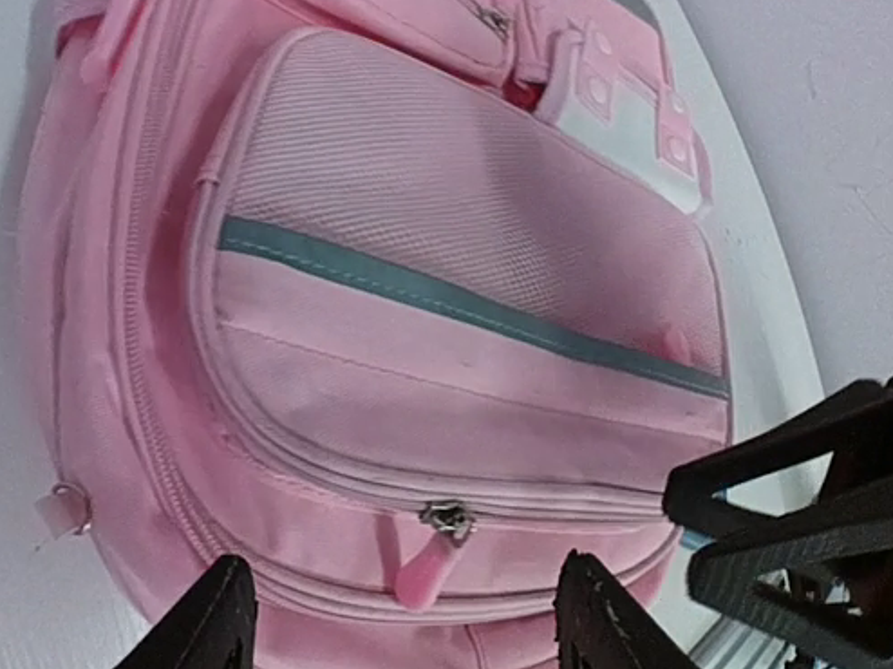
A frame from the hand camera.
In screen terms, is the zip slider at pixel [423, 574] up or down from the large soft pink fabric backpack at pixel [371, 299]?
down
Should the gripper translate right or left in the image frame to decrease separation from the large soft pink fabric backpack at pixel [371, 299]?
left
